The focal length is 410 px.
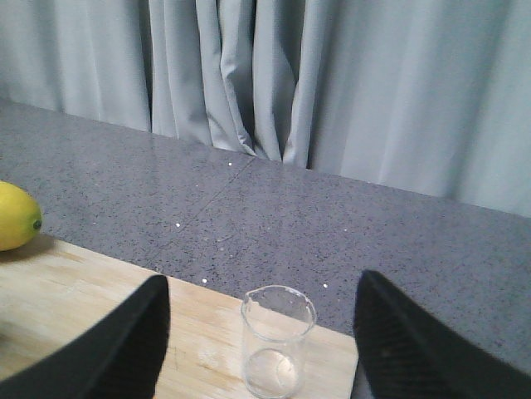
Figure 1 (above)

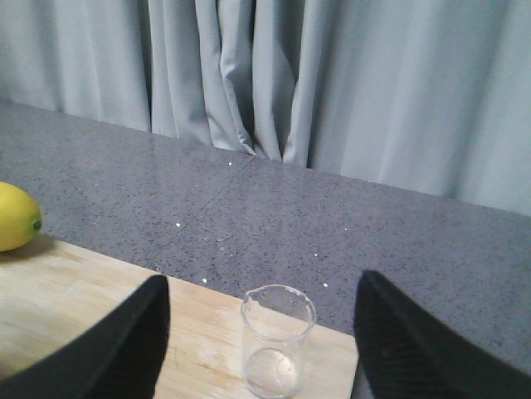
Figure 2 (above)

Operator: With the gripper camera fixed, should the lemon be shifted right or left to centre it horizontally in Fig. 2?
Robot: right
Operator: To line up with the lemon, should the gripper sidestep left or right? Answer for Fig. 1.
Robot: left
